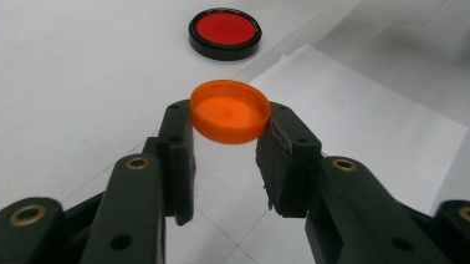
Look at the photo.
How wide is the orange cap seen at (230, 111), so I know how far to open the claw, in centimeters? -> I'd say 3.2 centimeters.
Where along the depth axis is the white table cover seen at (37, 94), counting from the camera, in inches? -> About 8.2 inches from the camera.
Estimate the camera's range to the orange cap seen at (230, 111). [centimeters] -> Depth: 11.3 centimeters.
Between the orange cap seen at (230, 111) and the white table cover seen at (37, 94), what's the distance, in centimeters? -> It's about 17.3 centimeters.
